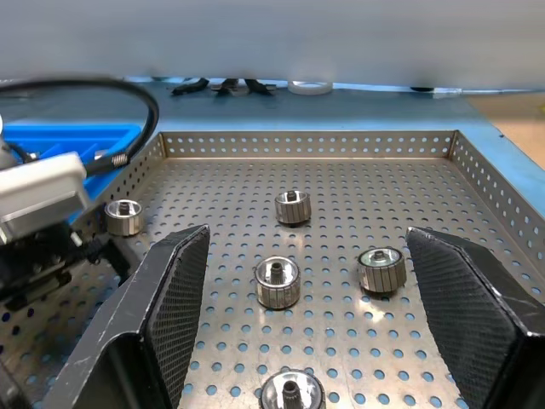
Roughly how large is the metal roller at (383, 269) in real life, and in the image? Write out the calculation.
True span ≈ 3.5 cm
Opposite edges: (358, 273), (405, 267)
Apparent span = √((405 − 358)² + (273 − 267)²) = 47 px
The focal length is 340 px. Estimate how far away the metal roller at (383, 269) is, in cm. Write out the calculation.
Distance from the camera = focal length × true span / apparent span = 340 × 3.5 / 47 = 25.3 cm
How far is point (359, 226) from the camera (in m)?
0.333
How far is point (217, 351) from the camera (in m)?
0.226
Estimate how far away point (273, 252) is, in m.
0.307
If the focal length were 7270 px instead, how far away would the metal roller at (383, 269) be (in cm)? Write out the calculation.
Distance from the camera = focal length × true span / apparent span = 7270 × 3.5 / 47 = 541.4 cm
